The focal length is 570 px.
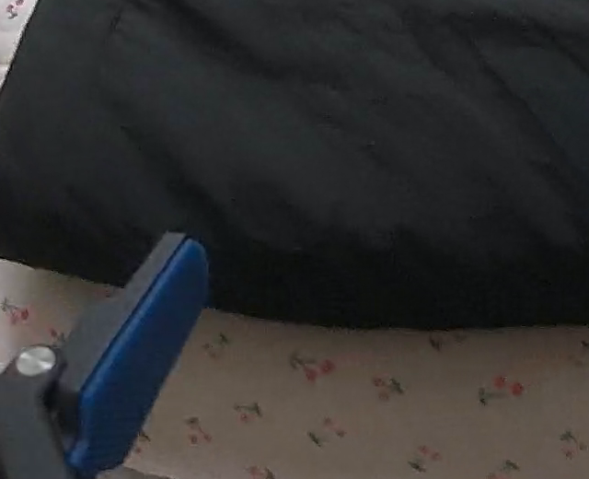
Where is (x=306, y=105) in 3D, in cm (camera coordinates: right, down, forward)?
(0.4, -5.0, 21.2)

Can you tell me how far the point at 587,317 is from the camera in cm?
19.7

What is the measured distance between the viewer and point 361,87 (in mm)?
207

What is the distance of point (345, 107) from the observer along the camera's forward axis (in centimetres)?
20.7

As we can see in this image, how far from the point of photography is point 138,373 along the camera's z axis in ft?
0.332

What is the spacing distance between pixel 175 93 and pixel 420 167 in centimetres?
10.4

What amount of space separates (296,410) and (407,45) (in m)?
0.159

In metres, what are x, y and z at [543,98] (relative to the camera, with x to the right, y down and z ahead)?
(0.091, -0.050, 0.189)

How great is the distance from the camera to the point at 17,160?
22.8cm

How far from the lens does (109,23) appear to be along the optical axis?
0.792ft

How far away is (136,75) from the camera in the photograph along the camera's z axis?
0.757ft

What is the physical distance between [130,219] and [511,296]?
0.482 ft

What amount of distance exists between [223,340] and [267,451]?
52 mm

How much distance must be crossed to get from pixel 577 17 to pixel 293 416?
0.206 m

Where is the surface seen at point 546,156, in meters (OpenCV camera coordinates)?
(0.088, -0.027, 0.183)

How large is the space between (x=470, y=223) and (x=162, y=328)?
121 mm

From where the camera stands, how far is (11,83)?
0.238m

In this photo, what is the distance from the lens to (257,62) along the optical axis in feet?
0.725
